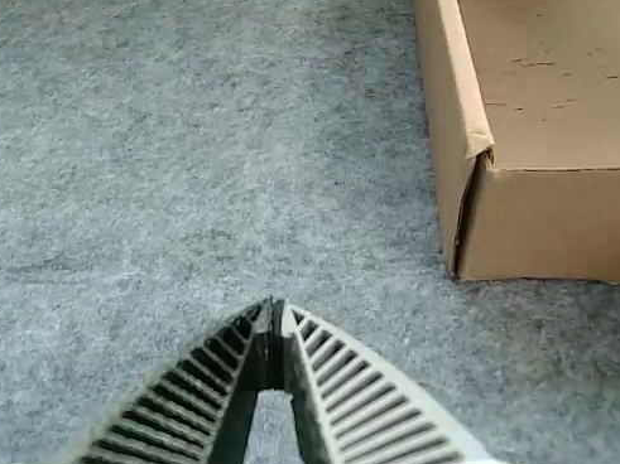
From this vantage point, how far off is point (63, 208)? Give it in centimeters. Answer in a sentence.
The picture puts point (63, 208) at a depth of 22.8cm.
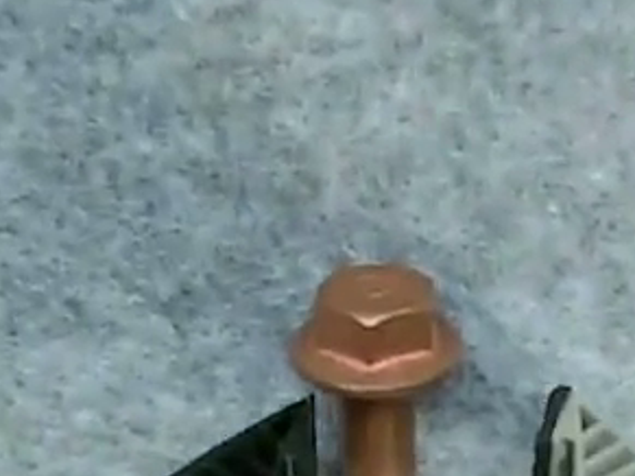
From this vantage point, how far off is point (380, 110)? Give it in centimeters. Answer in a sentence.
The picture puts point (380, 110) at a depth of 11.2cm.
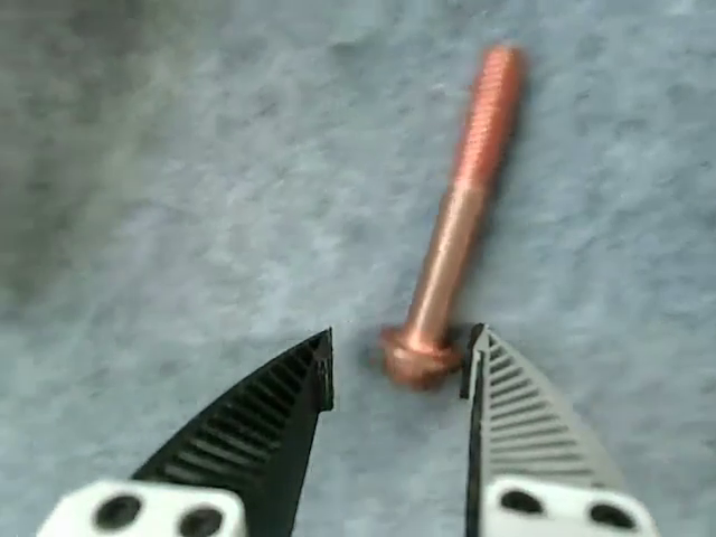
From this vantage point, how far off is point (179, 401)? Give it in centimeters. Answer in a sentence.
The picture puts point (179, 401) at a depth of 13.1cm.
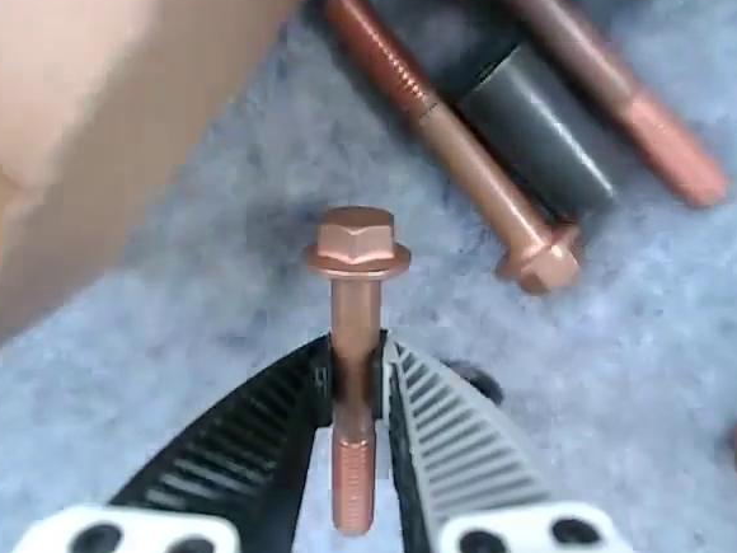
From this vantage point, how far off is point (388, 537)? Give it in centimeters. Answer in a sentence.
The picture puts point (388, 537) at a depth of 15.9cm.
